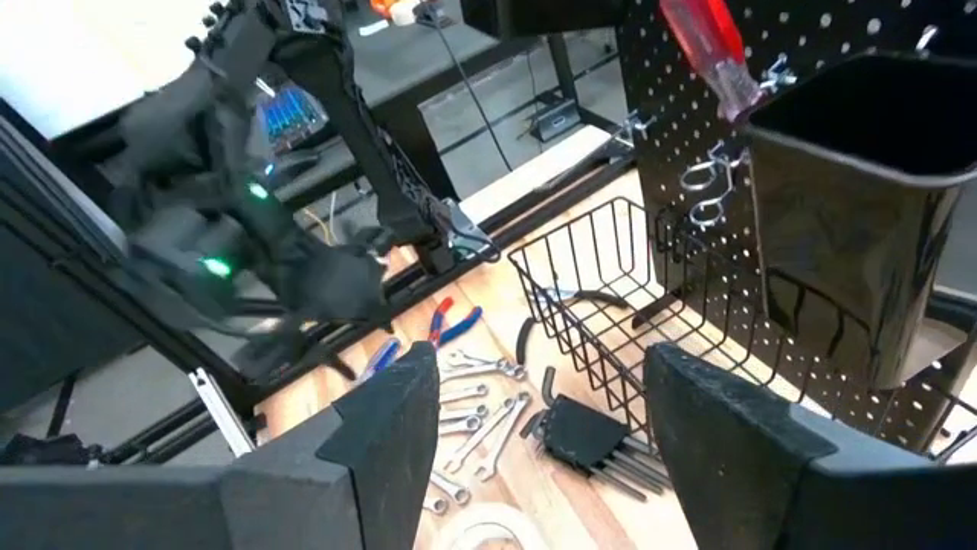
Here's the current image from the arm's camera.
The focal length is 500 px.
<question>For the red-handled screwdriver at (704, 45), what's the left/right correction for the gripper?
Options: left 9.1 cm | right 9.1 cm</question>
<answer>right 9.1 cm</answer>
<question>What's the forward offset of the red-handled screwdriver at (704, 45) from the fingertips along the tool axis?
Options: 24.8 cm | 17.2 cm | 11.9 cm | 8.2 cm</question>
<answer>17.2 cm</answer>
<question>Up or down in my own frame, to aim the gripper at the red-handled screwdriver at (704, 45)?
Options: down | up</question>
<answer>up</answer>
